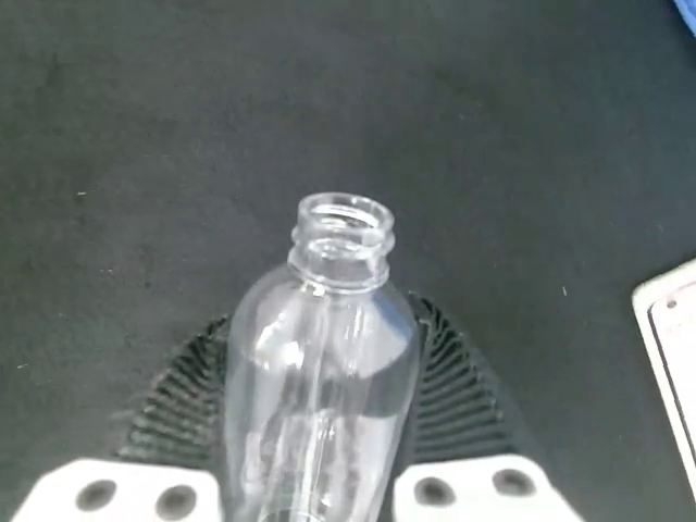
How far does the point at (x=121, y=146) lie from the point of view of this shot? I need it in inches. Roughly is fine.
approximately 7 in

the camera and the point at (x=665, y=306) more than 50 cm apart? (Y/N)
N

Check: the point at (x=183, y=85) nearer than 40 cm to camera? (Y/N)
Y

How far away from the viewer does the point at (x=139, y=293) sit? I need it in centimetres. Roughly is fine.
approximately 20 cm

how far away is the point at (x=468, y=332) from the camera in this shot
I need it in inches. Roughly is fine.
approximately 8 in

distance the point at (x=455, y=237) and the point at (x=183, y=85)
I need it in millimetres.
approximately 122 mm

